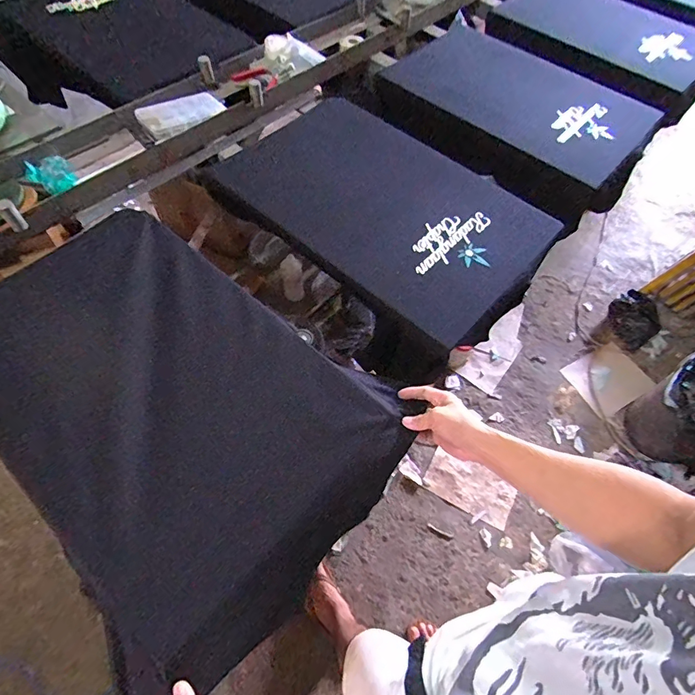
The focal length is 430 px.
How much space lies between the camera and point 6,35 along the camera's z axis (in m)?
1.260

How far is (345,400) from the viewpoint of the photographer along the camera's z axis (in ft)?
2.160

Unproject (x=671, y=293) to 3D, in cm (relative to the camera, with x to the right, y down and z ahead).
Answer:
(160.7, -26.5, 208.3)

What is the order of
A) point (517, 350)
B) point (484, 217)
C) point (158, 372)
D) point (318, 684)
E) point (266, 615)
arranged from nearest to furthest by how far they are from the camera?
point (266, 615) → point (158, 372) → point (484, 217) → point (318, 684) → point (517, 350)

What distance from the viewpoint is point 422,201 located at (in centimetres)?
83.3

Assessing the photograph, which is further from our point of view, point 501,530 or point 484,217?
point 501,530

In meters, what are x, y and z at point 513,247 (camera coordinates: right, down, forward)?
(0.328, -0.197, 0.835)

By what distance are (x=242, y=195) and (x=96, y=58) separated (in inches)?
32.72

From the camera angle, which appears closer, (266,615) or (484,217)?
(266,615)

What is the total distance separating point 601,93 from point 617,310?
1066 mm

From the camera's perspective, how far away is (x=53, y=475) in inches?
22.11

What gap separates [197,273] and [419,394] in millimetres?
430

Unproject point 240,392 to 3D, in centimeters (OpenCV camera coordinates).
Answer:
(-16.6, 7.0, 66.7)

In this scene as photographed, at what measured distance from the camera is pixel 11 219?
739 mm

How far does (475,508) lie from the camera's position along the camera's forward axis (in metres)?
1.442

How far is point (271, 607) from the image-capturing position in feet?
1.908

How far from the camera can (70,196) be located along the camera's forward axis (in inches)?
31.67

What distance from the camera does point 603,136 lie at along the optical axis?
1.008 metres

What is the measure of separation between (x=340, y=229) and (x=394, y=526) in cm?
100.5

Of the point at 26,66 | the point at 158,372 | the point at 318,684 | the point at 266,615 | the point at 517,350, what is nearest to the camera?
the point at 266,615

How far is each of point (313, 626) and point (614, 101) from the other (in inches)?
65.04

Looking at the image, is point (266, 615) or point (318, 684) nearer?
point (266, 615)

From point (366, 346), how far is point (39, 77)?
1326 millimetres
